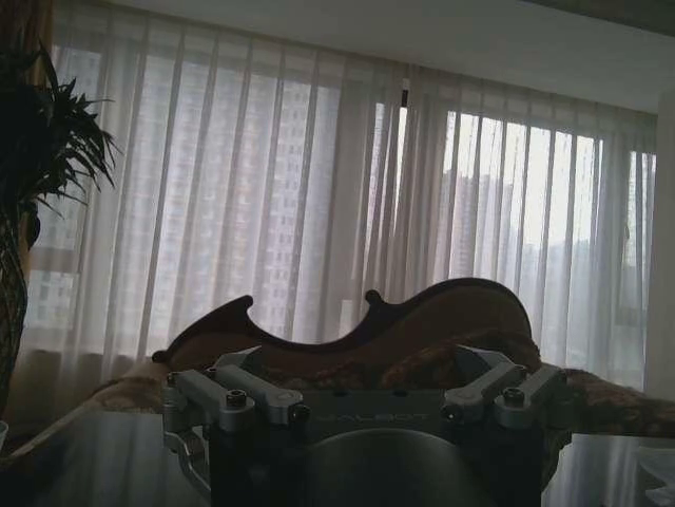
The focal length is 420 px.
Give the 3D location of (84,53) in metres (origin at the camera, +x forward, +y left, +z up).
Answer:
(2.231, 1.370, 1.114)

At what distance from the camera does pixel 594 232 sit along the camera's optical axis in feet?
9.111

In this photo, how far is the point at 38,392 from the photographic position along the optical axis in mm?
2142

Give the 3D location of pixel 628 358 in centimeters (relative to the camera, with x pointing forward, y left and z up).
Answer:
(276.9, -195.4, -66.9)

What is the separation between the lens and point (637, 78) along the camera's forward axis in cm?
223.1

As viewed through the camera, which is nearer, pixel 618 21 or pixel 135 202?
pixel 618 21

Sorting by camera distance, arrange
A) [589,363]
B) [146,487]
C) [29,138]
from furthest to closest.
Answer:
1. [589,363]
2. [29,138]
3. [146,487]

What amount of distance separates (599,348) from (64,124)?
3.195 meters

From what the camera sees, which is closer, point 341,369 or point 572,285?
point 341,369

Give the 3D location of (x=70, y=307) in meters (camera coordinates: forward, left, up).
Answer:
(2.182, 1.417, -0.258)

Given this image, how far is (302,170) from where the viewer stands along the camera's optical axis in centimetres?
241.6

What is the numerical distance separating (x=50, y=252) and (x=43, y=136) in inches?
36.95

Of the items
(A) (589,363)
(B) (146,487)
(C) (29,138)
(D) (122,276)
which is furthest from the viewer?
(A) (589,363)

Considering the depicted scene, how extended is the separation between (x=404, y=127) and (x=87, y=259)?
6.446 ft

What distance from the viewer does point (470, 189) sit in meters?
2.634

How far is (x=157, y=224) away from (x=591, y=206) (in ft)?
9.026

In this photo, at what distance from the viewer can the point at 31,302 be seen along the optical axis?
215.3cm

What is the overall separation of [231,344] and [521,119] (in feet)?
7.591

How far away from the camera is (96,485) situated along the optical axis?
0.337m

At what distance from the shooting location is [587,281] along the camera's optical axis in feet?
9.024

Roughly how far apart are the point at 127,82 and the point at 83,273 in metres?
1.061

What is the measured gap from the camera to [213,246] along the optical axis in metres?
2.307

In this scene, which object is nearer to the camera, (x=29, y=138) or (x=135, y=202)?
(x=29, y=138)
